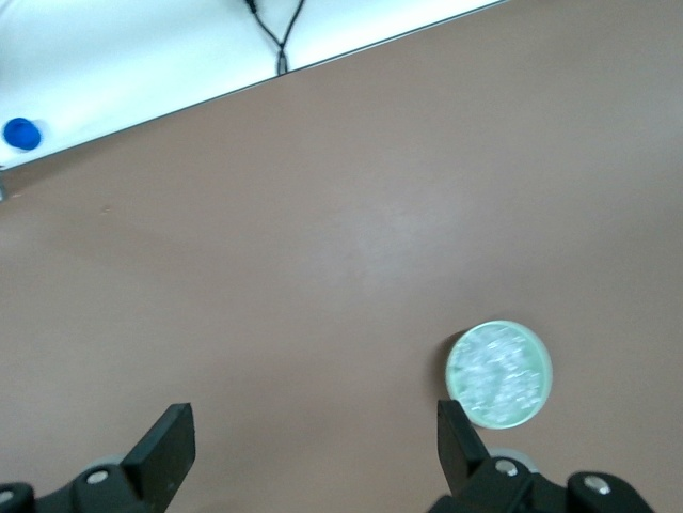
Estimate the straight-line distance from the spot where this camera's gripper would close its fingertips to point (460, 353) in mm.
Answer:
413

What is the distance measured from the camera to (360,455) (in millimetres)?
553

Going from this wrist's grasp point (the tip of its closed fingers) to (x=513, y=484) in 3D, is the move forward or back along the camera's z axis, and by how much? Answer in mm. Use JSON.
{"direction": "back", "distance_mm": 67}

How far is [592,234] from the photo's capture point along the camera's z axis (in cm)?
60.9

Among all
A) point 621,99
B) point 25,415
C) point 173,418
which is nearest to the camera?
point 173,418

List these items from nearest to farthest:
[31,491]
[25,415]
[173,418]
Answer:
1. [31,491]
2. [173,418]
3. [25,415]

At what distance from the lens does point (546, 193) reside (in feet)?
1.999

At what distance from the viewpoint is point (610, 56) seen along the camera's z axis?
2.097 ft

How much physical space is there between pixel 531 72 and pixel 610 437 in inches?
21.61

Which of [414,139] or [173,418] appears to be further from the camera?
[414,139]

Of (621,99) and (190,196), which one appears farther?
(621,99)

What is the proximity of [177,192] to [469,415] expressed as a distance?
487 millimetres

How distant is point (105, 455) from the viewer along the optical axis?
529 millimetres

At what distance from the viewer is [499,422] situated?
1.723 feet

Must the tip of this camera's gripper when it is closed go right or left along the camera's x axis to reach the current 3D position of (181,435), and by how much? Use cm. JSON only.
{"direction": "left", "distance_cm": 4.3}

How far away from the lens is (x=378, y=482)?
1.809 ft

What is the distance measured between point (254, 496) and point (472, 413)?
0.998 feet

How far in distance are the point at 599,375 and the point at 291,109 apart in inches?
23.01

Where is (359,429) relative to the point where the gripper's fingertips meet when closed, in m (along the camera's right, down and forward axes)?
(0.031, 0.171, 0.392)

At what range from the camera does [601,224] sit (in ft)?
2.006

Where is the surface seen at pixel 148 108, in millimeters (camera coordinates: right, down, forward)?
(-274, -210, 575)

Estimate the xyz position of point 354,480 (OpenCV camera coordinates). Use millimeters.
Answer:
(15, 297, 549)

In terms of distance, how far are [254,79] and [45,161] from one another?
307mm

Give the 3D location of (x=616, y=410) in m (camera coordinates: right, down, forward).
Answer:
(0.390, 0.219, 0.586)

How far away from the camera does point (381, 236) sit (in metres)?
0.584

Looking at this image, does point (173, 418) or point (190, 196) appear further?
point (190, 196)

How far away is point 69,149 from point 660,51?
89.6 centimetres
